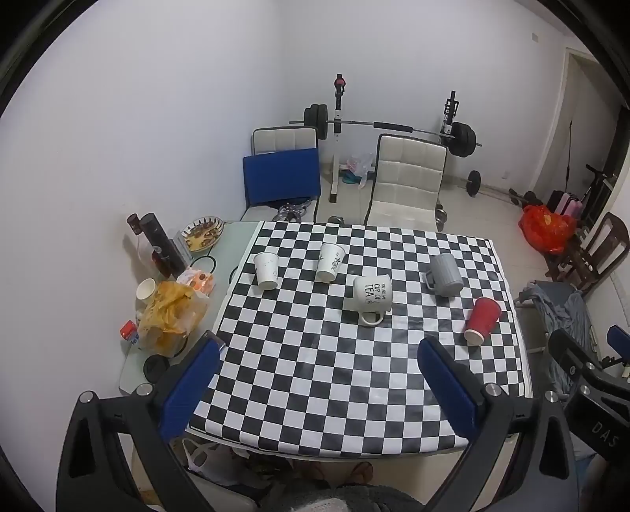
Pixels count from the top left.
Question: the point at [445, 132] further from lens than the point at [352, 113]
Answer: no

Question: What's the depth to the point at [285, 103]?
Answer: 1814 mm

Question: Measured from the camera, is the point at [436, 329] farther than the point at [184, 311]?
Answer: yes

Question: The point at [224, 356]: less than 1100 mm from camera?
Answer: yes

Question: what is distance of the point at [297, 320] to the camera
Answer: 608 mm

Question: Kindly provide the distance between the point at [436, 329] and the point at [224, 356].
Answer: 548 mm

